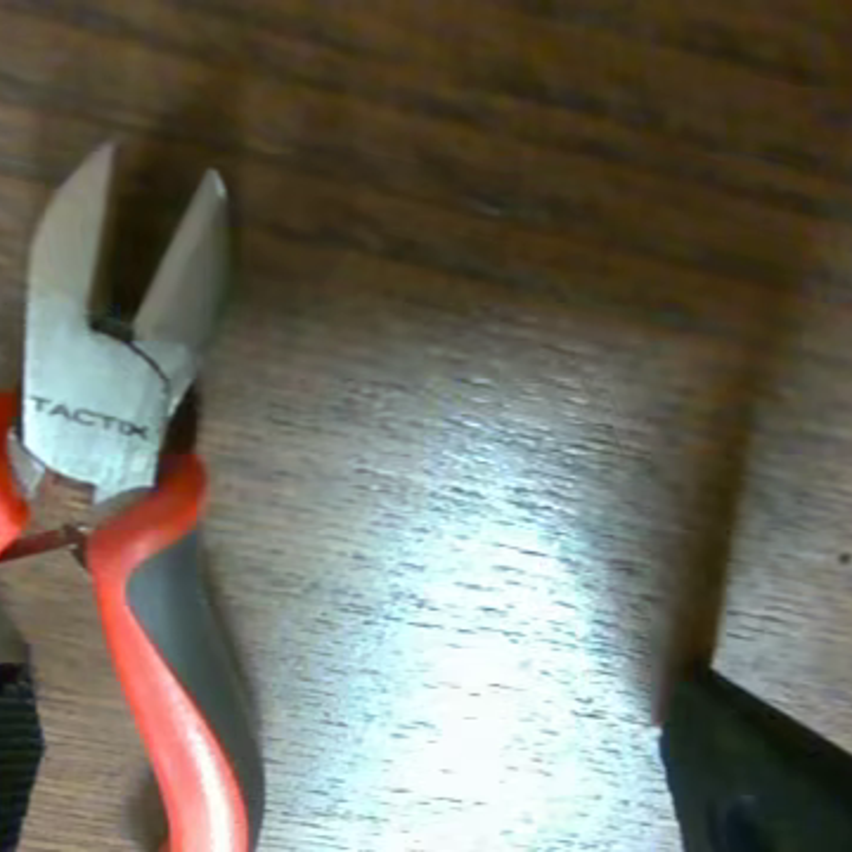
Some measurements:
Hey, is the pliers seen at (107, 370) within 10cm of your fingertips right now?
yes
